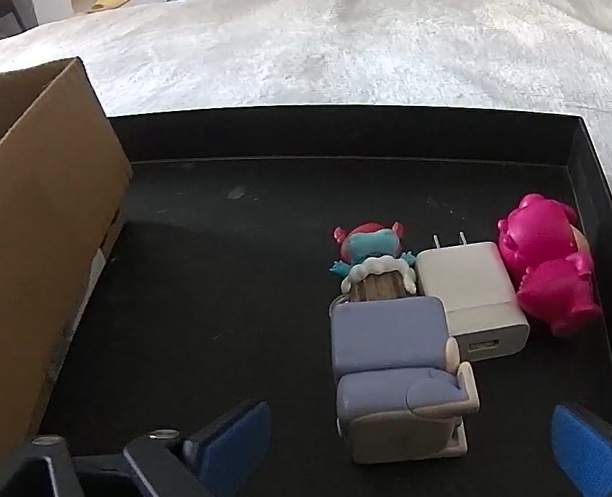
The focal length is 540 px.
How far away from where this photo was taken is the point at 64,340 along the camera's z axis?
220mm

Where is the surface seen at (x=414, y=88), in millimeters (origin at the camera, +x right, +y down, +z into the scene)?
(76, -117, 375)

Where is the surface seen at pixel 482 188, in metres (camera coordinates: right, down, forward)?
(0.091, -0.032, 0.270)

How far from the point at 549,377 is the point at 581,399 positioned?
0.01m

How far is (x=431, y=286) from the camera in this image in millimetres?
205

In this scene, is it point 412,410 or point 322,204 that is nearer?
point 412,410

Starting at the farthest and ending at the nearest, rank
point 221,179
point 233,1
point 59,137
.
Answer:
1. point 233,1
2. point 221,179
3. point 59,137

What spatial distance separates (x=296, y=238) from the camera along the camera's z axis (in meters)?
0.26

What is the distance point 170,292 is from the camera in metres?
0.25

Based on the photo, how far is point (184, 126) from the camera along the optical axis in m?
0.31

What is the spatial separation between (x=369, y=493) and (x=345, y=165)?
0.18 meters

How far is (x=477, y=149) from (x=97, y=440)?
0.24 meters

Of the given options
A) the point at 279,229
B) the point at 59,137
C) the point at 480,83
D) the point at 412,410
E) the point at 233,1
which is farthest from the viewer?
the point at 233,1

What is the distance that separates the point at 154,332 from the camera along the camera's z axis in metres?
0.23

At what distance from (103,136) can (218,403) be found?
0.432ft

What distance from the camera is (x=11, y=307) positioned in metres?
0.18

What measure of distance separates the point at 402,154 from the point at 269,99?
0.14 m

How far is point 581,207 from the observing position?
243 millimetres

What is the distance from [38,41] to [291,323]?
2.079 feet

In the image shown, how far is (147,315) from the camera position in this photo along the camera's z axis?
239 millimetres

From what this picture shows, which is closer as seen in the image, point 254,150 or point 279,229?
point 279,229

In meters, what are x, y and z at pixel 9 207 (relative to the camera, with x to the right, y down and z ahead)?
(-0.111, -0.016, 0.179)
